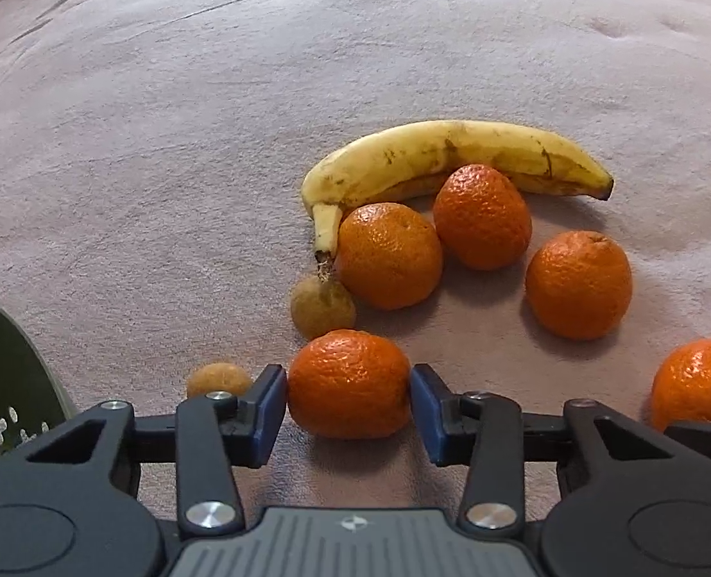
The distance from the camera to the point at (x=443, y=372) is 18.8 cm.
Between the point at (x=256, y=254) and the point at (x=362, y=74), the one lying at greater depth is the point at (x=362, y=74).
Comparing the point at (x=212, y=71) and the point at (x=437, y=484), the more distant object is the point at (x=212, y=71).
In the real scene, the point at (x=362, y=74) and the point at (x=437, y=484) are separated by 27.6 cm, point to point.
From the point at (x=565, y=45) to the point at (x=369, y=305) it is 29.1 cm.
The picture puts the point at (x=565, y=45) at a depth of 33.0 cm.
